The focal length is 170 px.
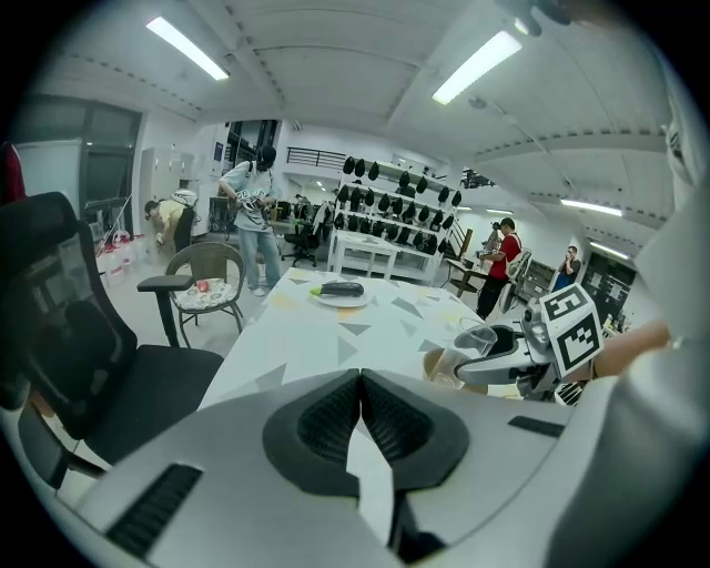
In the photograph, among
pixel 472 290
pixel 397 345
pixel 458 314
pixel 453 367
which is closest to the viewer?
pixel 453 367

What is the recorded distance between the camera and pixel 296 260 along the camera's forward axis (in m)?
2.669

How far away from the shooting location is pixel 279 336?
296 millimetres

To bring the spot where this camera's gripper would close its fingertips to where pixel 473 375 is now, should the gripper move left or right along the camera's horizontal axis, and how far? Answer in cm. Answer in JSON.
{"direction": "right", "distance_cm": 13.3}

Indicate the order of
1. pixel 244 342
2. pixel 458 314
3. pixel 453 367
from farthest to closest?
pixel 458 314 > pixel 244 342 > pixel 453 367

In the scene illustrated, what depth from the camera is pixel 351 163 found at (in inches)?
80.83

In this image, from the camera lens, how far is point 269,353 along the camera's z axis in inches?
10.05

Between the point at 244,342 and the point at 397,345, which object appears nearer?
the point at 244,342

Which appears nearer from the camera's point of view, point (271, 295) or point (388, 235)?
point (271, 295)

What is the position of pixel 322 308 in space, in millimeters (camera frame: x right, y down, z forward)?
(-89, 57, 415)

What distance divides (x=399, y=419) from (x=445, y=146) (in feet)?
12.864

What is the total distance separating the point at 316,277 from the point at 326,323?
10.03 inches

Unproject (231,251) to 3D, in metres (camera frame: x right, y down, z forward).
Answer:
(-0.905, -0.252, 1.022)

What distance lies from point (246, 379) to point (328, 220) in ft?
9.418

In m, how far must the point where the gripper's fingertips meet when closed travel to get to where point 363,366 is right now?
0.190

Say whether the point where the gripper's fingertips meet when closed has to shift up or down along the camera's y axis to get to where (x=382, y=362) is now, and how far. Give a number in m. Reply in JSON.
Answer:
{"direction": "down", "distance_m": 0.089}

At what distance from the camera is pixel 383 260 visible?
321.4 cm

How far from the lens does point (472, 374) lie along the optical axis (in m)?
0.169

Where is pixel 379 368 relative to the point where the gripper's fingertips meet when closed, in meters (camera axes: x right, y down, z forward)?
(0.032, 0.094, 0.170)

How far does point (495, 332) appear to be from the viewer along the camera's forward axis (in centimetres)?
20.7

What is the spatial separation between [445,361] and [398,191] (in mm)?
2742

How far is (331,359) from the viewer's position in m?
0.277

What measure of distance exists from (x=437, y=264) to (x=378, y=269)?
1136mm

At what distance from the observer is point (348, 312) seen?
0.428 m

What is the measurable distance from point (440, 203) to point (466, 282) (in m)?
1.368

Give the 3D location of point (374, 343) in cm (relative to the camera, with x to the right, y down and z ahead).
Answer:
(3.5, 12.0, 34.0)
